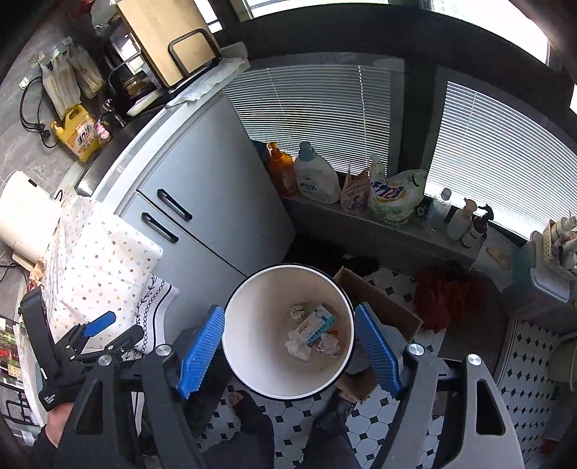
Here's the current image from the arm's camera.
So how far is the point at (x=382, y=307) from the spot at (x=215, y=184)? A rough figure will do. Answer: 24 inches
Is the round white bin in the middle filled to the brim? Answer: No, only a few items
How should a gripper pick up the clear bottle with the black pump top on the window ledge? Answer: Grip its body, keep it upright
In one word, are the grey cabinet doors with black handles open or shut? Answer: Shut
What's the distance to the point at (x=382, y=307) from the camera position? A rough figure will do. Answer: 24 inches
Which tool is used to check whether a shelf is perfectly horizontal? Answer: A spirit level
